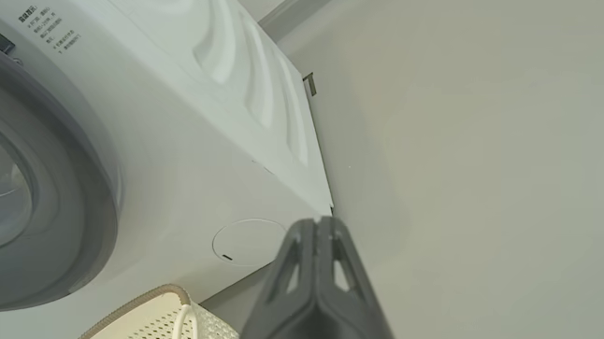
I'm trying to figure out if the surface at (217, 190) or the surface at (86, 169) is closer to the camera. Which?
the surface at (86, 169)
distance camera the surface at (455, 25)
about 30.8 inches
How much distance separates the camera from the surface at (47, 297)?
about 24.3 inches
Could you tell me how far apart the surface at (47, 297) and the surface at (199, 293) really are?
about 8.2 inches
